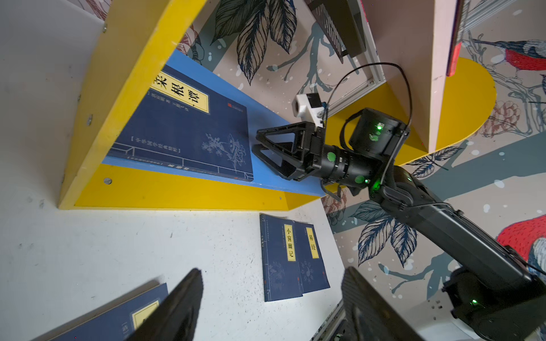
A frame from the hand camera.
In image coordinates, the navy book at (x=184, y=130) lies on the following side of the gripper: left.
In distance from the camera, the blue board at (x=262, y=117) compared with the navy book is farther.
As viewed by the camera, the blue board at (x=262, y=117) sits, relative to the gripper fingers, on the left.
